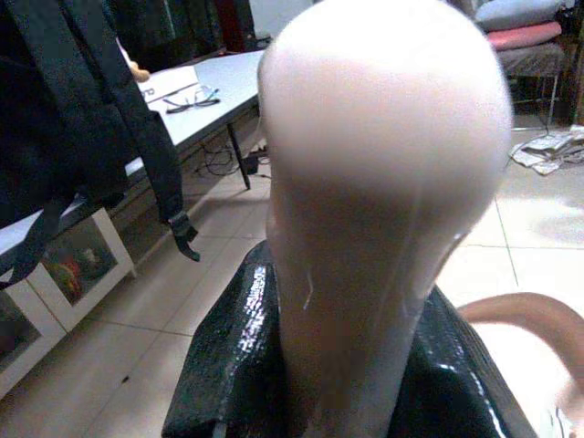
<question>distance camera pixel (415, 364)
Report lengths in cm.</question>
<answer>About 5.7 cm.</answer>
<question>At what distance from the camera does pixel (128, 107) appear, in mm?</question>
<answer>Looks like 454 mm.</answer>
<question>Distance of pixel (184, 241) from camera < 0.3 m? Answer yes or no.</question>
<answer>no</answer>
